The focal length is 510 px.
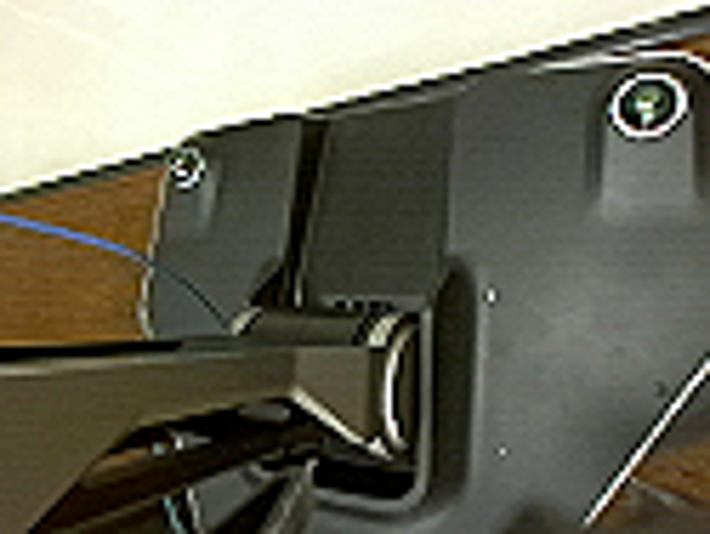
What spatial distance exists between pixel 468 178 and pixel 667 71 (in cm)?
18.4

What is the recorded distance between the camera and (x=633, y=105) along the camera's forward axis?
409 mm

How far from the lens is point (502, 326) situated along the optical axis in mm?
438

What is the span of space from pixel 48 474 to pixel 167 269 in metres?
0.495

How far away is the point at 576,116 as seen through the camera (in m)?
0.438

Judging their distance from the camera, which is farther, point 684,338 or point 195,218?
point 195,218

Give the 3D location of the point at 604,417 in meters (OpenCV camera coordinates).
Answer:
(0.195, 0.118, 0.388)

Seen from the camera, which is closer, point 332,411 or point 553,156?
point 332,411

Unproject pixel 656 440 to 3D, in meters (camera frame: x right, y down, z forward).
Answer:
(0.225, 0.130, 0.369)

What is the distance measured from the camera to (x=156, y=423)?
269mm

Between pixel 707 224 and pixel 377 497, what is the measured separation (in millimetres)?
347

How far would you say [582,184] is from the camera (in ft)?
1.403

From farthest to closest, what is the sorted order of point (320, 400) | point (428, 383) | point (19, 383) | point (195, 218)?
1. point (195, 218)
2. point (428, 383)
3. point (320, 400)
4. point (19, 383)

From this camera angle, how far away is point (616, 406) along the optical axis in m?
0.386

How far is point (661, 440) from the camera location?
0.369m

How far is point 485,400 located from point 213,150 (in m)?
0.462

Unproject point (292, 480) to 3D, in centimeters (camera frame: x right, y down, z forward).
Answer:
(-1.6, 5.5, 13.4)

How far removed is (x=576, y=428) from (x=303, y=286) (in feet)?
1.068

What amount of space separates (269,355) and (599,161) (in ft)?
1.028

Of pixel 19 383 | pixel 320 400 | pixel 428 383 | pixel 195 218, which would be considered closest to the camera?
pixel 19 383

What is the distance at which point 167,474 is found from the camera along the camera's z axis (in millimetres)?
272

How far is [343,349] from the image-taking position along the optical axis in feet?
1.220

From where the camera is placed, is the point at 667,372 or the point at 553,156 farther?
the point at 553,156
